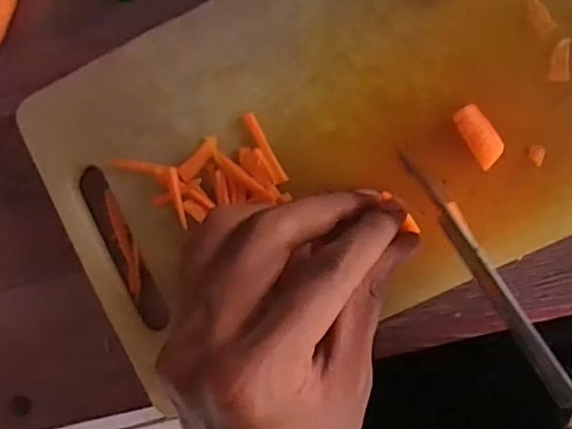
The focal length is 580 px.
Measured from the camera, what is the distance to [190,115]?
247 millimetres

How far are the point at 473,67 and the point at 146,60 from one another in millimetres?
133

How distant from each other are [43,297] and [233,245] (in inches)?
5.15

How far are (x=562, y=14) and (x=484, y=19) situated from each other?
0.094 ft

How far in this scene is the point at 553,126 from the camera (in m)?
0.214

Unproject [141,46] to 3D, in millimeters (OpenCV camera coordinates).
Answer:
(-58, -69, 254)

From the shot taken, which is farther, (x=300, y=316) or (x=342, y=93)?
(x=342, y=93)

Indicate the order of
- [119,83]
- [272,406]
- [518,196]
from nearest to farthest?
1. [272,406]
2. [518,196]
3. [119,83]

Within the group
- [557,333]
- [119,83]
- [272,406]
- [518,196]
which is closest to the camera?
[272,406]

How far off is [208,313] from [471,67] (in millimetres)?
136

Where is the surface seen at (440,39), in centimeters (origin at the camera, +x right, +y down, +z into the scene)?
(6.1, -6.8, 22.5)

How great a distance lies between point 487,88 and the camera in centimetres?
22.2

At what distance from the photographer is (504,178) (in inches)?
8.63

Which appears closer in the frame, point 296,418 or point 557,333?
point 296,418

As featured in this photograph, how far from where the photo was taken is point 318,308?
0.176 m

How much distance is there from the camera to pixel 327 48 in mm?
233

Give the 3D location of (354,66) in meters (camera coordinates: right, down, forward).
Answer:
(0.028, -0.058, 0.231)

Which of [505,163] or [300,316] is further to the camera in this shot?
[505,163]

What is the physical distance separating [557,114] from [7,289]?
253 mm

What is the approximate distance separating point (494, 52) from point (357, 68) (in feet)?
0.176

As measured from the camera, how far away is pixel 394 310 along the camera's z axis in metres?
0.234

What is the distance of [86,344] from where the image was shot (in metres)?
0.286

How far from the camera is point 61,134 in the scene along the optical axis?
0.854ft
